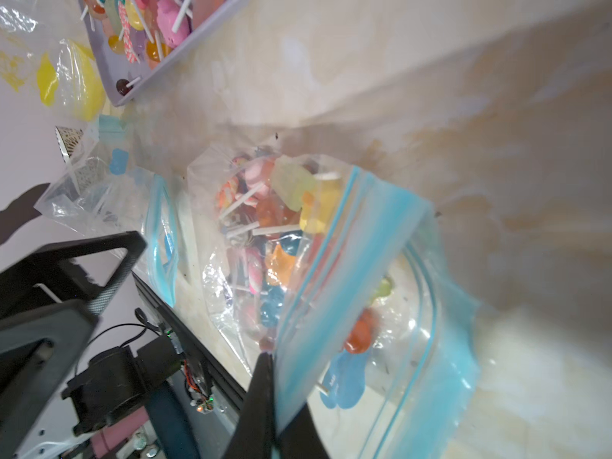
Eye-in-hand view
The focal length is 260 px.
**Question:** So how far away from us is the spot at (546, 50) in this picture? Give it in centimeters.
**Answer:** 7.1

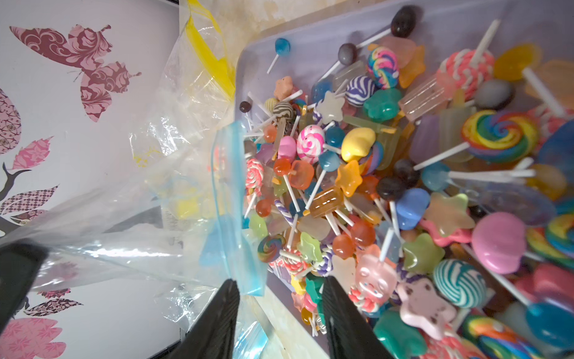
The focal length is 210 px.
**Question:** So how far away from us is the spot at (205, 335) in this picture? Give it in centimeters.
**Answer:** 6.4

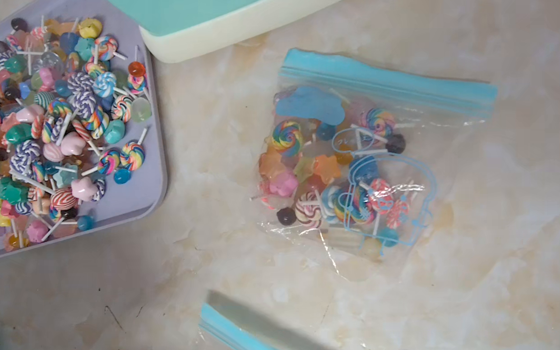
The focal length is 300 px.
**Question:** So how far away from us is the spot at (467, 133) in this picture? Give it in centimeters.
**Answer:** 22.5

